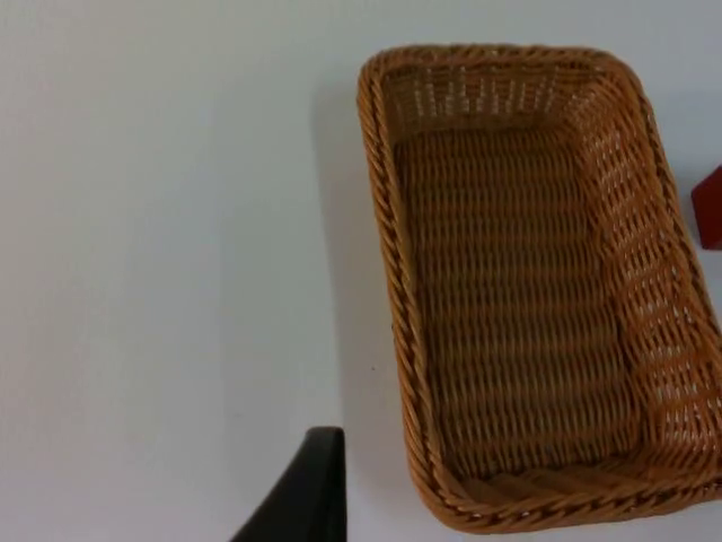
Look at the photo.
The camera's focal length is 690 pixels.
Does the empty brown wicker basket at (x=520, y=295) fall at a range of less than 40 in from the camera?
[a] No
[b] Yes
b
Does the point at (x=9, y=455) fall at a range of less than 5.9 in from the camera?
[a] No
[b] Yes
a
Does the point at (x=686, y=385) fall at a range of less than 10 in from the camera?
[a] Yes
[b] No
b
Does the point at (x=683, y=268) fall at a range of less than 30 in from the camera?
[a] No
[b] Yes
b
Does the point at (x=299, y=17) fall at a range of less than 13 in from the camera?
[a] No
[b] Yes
a
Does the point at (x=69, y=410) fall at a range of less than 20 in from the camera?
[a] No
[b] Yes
b
